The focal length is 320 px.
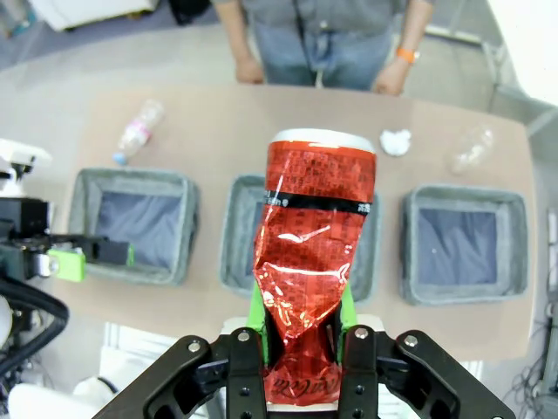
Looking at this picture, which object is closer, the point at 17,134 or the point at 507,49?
the point at 507,49

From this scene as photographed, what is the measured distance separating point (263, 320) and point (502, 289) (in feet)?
2.24

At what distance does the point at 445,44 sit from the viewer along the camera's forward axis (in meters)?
1.67

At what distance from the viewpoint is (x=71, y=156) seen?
1729mm

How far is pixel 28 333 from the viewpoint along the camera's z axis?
1.45m

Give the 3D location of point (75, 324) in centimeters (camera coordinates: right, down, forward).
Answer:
(-115.3, 61.2, 150.6)

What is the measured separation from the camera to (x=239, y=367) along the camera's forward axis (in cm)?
10.2

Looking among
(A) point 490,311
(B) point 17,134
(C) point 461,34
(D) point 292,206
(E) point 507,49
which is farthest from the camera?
(B) point 17,134

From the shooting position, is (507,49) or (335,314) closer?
(335,314)

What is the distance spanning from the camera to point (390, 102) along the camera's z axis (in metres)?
0.69

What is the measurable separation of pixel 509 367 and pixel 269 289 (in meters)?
1.89

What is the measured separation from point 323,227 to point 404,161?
60.4 centimetres

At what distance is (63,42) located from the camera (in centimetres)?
203.7

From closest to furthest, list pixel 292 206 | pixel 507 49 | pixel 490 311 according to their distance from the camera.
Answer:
pixel 292 206, pixel 490 311, pixel 507 49

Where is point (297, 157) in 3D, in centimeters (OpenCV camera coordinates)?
(0.8, -2.4, 12.8)

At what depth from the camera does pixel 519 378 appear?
4.120ft

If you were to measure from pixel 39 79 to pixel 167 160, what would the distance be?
235.6 centimetres

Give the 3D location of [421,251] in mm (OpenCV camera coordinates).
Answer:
(299, 72, 617)

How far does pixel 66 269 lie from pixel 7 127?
2751 millimetres

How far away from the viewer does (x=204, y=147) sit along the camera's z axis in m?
0.71

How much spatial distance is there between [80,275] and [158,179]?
1.535 feet

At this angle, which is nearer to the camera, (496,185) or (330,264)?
(330,264)

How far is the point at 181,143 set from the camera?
2.342 feet
